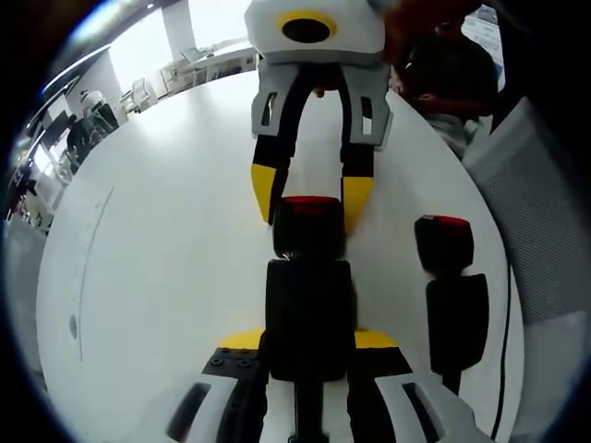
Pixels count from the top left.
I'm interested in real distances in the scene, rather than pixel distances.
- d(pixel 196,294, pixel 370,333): 0.13 metres
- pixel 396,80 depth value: 0.64 metres
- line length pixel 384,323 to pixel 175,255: 0.18 metres
